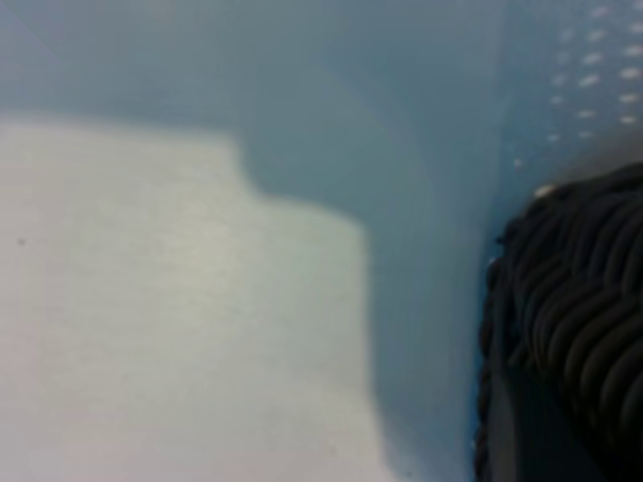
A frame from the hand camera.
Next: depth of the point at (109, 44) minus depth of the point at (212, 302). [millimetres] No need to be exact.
-32

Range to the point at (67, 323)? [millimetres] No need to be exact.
119

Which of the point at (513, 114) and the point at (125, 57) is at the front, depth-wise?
point at (125, 57)

